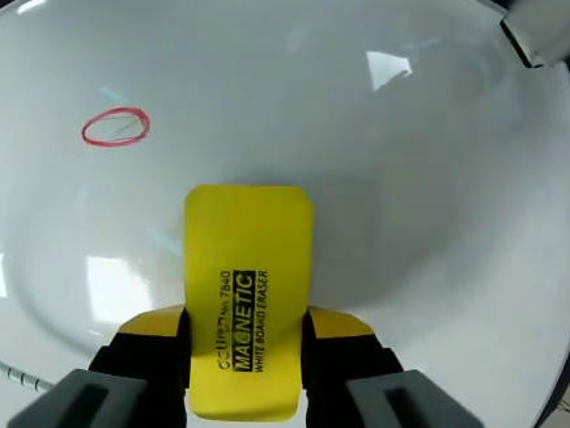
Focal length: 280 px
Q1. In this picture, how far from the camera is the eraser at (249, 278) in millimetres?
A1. 93 millimeters.

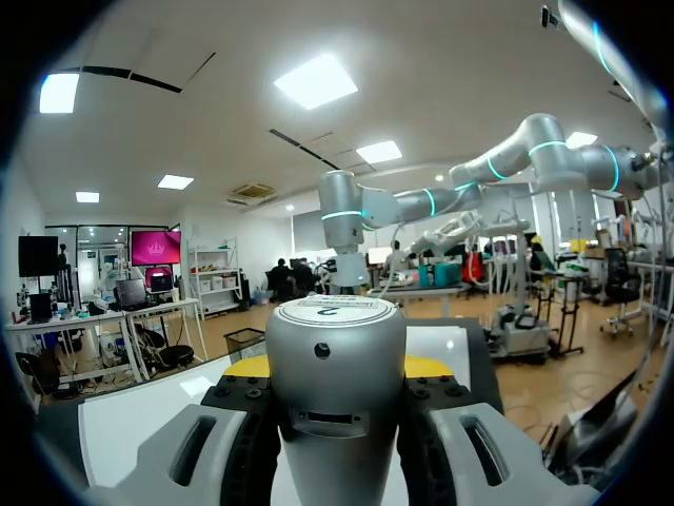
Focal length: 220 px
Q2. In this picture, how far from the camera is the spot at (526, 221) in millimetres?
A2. 1433 millimeters.

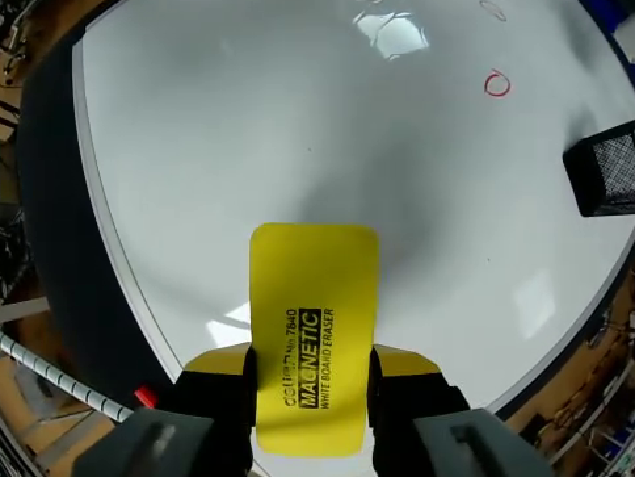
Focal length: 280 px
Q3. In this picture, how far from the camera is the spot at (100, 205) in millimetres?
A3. 176 millimeters.

